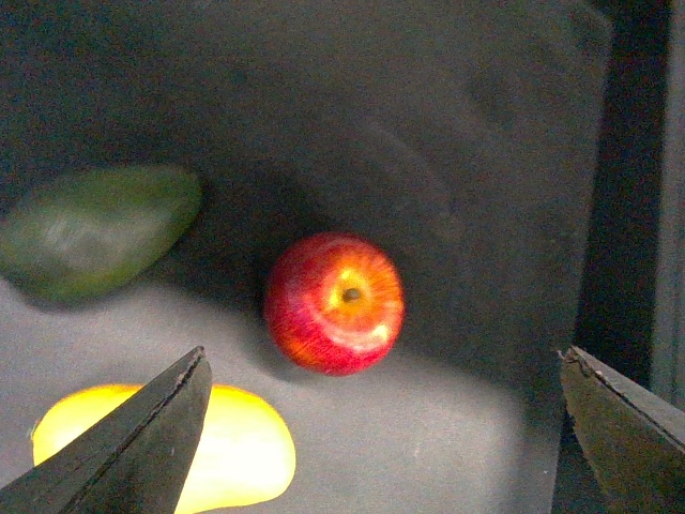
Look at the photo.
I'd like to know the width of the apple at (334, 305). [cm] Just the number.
7.7
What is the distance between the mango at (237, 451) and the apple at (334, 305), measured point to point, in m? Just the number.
0.083
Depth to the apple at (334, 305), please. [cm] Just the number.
21.9
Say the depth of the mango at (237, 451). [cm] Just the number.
20.0
